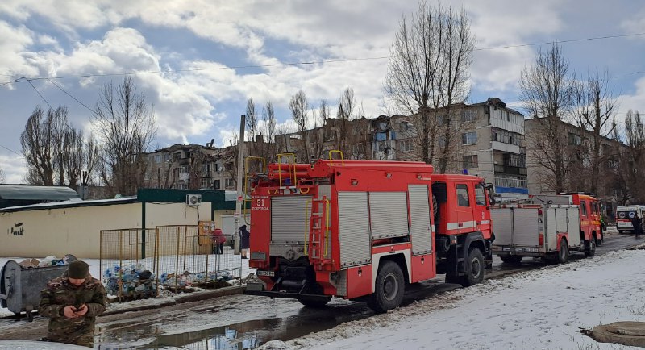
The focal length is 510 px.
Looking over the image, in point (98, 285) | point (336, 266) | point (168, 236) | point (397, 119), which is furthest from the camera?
point (397, 119)

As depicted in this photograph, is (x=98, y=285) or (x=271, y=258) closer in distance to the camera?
(x=98, y=285)

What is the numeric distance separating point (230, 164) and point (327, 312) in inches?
1799

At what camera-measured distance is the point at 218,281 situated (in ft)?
44.8

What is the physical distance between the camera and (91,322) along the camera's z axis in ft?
17.7

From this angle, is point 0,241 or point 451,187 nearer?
point 451,187

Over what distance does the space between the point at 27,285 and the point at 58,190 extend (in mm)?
30094

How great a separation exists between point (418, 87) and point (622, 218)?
25799 mm

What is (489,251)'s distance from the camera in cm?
1398

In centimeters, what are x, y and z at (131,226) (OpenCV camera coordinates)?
(-873, 233, 2308)

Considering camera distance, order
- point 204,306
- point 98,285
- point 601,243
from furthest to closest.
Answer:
point 601,243 > point 204,306 > point 98,285

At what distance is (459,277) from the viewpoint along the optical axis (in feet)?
41.6

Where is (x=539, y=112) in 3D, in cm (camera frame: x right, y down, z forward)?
(1904, -547, 4438)

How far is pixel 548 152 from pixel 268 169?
4025 cm

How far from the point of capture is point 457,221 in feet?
40.6

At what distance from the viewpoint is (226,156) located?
216 ft

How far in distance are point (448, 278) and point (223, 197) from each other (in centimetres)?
1758

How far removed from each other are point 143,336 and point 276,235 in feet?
9.74

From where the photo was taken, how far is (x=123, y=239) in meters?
19.3

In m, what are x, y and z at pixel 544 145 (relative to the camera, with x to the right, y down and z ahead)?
(19.57, -2.59, 44.62)

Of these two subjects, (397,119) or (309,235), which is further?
(397,119)

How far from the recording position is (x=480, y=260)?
1317 cm

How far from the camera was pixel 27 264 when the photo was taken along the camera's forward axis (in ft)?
35.1
